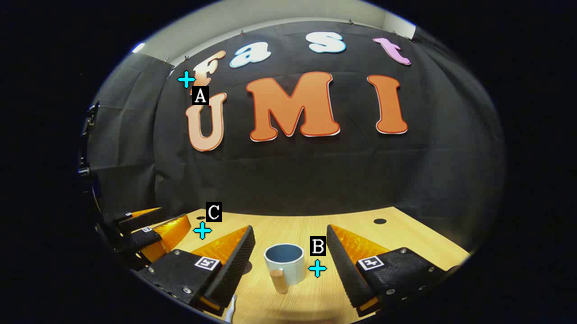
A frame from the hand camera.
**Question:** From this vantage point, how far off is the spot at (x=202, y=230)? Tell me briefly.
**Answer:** About 48.9 centimetres.

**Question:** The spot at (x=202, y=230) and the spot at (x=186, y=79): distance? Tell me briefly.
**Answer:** Roughly 110.7 centimetres.

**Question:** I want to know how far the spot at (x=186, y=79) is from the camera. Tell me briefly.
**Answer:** It's roughly 65.3 centimetres from the lens.

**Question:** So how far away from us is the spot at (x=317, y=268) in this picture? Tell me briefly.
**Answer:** About 28.1 centimetres from the camera.

